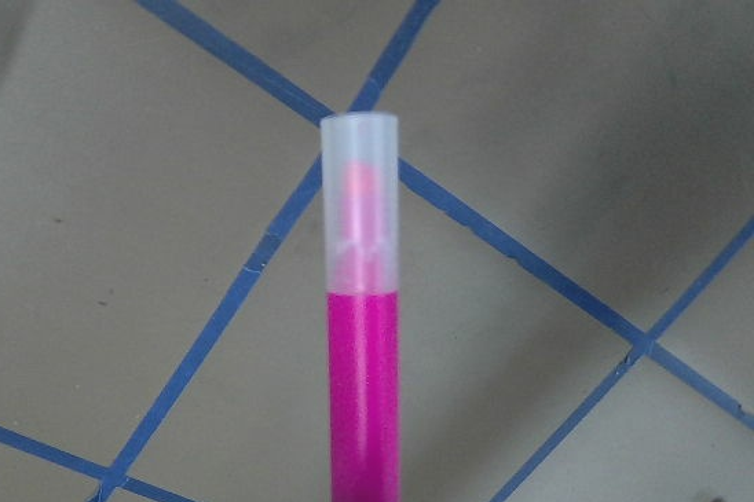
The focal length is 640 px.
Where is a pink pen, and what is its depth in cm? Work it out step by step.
Position in the image: (358, 138)
Opposite edges: (330, 386), (397, 386)
Size in pixels = 397 - 330 = 67 px
Actual size ≈ 1.5 cm
Distance from the camera = focal length * actual size / size in pixels = 640 * 1.5 / 67 = 14.3 cm
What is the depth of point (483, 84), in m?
0.31
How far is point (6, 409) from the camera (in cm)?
35.2
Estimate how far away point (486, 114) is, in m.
0.32
